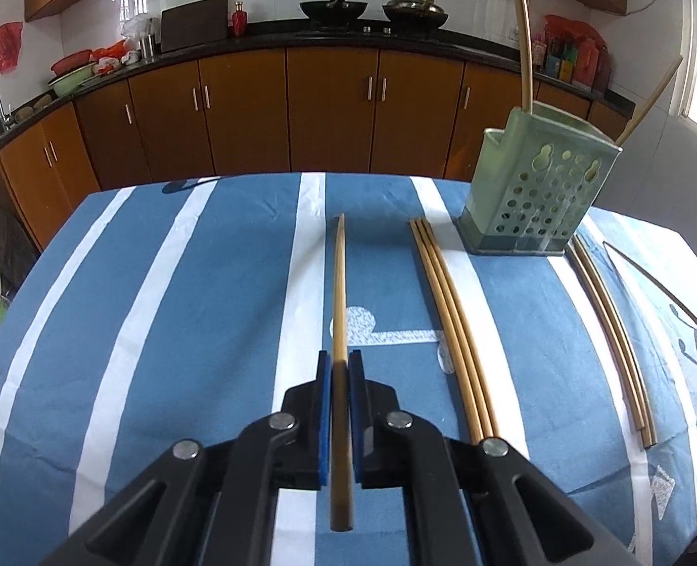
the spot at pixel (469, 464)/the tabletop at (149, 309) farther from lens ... tabletop at (149, 309)
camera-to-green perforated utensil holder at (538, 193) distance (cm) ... 22.2
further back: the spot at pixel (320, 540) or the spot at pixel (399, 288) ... spot at pixel (399, 288)
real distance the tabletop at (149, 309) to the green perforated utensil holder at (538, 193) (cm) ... 33.4
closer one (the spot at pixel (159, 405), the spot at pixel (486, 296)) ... spot at pixel (159, 405)
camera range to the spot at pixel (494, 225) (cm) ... 25.0
